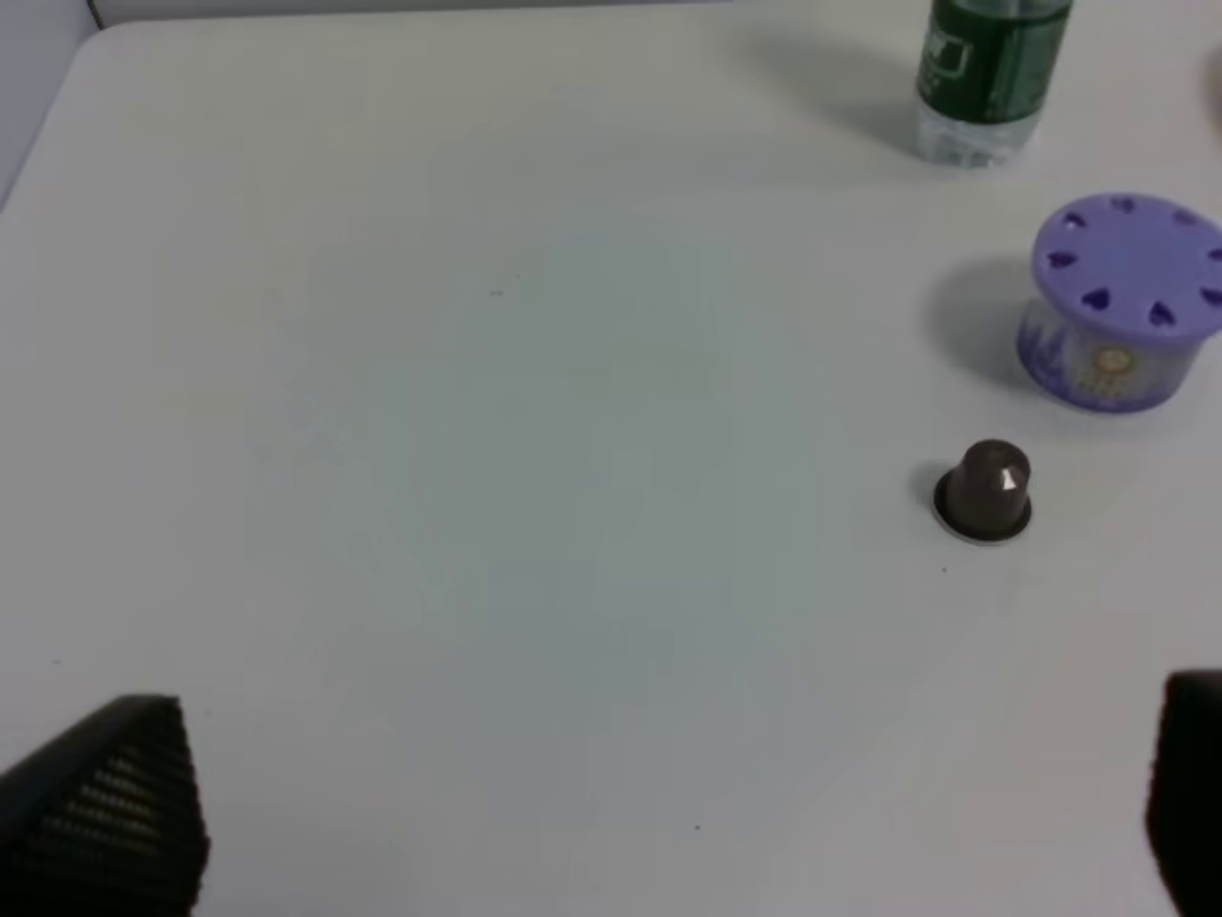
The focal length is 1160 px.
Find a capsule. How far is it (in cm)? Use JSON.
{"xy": [984, 493], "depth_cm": 41.8}
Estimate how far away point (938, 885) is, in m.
0.350
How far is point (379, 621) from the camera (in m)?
0.416
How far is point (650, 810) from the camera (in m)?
0.369
